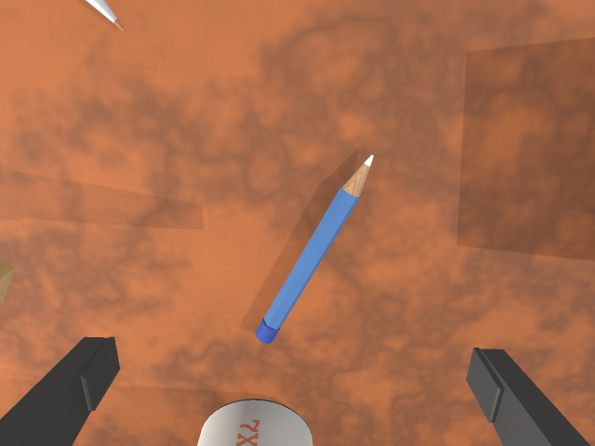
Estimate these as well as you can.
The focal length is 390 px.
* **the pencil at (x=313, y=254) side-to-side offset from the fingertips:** Right by 8mm
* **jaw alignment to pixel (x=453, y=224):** Right by 73mm, then up by 8mm
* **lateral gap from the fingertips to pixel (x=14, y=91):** Left by 118mm
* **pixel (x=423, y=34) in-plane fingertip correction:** Right by 50mm, then up by 88mm
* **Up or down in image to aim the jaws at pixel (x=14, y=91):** Up
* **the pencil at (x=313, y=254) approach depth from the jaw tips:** 72mm
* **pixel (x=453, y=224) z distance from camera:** 181mm
